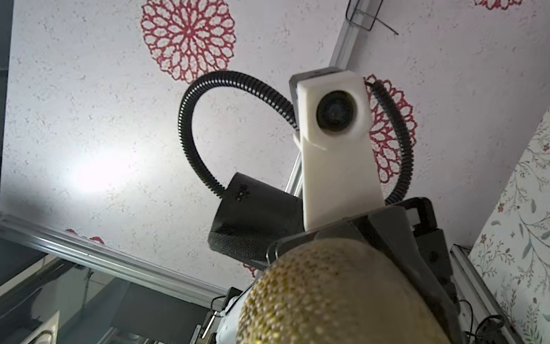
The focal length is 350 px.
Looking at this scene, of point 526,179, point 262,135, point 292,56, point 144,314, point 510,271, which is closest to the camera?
point 510,271

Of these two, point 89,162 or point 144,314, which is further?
point 144,314

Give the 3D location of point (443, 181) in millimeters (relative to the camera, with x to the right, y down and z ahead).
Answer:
(345, 17, 655)

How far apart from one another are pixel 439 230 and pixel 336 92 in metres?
0.10

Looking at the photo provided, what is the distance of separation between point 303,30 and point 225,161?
0.28 meters

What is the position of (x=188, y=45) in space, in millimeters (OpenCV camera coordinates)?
(-147, -215, 681)

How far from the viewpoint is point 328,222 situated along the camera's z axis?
0.19 m

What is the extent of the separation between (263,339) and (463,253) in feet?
2.26

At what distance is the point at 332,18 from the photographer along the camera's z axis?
618 millimetres

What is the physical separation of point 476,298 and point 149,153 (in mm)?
667

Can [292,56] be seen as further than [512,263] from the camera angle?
Yes

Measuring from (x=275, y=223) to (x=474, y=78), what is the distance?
0.54m

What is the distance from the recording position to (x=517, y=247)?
477mm

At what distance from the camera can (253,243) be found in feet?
0.86

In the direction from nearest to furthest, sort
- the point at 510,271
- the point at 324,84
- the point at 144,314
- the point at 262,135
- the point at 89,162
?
the point at 324,84, the point at 510,271, the point at 262,135, the point at 89,162, the point at 144,314

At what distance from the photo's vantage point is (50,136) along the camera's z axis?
0.78m

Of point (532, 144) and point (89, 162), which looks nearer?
point (532, 144)

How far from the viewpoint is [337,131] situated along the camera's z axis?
175 mm

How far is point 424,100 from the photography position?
62.5 cm

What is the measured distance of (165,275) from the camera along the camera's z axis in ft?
2.65

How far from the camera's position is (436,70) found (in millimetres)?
607

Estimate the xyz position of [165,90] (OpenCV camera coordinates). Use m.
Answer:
(-0.194, -0.143, 0.711)

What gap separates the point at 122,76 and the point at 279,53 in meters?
0.30
